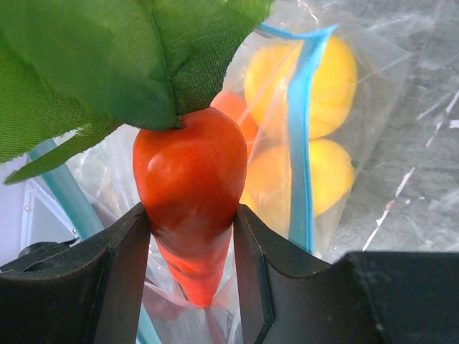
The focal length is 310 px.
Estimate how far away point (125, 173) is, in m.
0.415
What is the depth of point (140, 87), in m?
0.090
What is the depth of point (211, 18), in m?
0.088
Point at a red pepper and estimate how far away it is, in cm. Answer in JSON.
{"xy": [191, 158], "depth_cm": 10.6}
